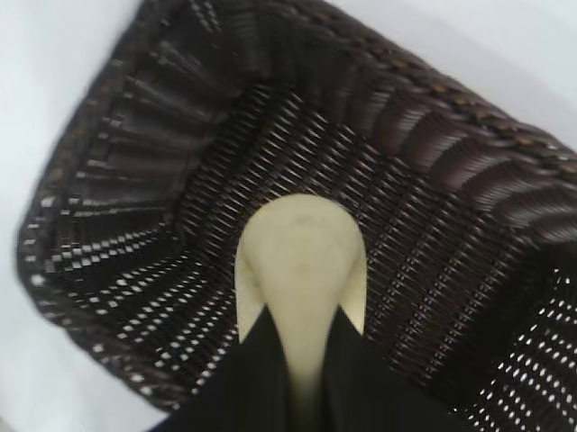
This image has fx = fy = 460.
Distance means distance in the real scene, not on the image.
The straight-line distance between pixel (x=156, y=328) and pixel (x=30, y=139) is 165 millimeters.
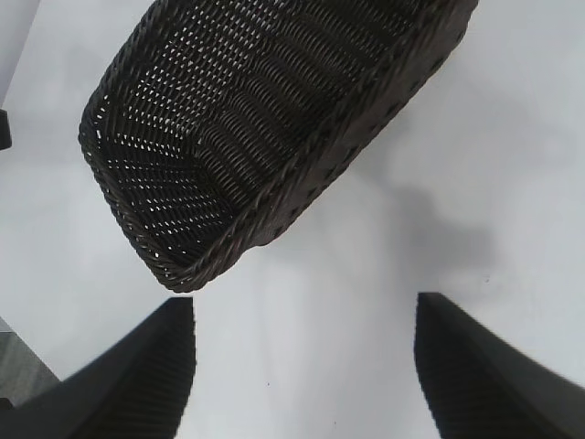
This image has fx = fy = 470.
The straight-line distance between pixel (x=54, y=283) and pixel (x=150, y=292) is 132 millimeters.
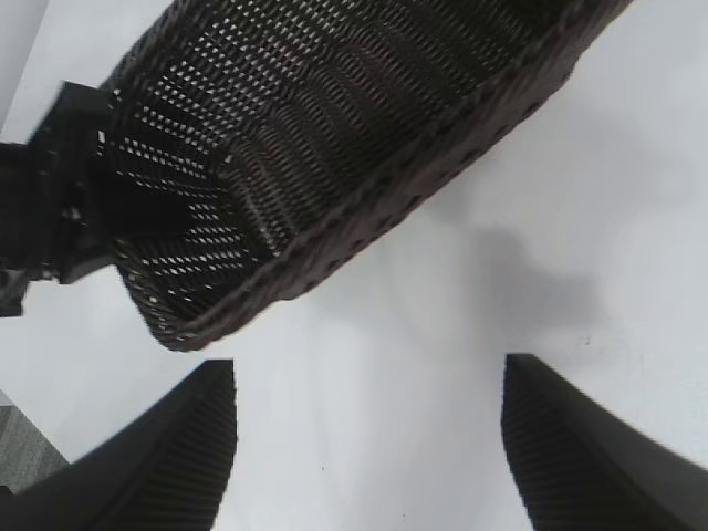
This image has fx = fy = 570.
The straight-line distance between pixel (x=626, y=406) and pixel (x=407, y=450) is 119 millimeters.
